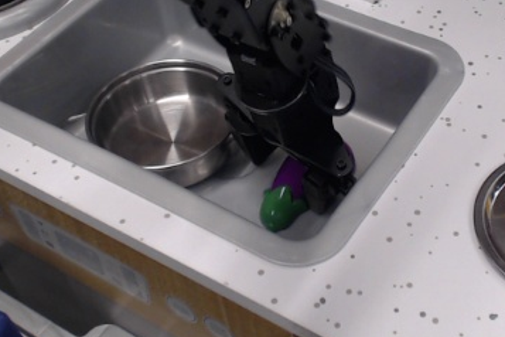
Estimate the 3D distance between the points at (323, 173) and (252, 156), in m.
0.074
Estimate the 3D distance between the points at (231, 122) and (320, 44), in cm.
9.8
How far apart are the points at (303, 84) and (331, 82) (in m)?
0.033
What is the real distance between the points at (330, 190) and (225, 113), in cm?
8.2
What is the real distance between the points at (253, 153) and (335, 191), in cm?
7.4
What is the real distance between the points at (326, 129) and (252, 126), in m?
0.060
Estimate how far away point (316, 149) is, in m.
0.484
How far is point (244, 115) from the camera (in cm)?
52.1
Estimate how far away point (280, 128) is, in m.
0.469
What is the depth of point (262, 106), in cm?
44.8
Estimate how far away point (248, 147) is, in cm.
53.8
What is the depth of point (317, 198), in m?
0.505
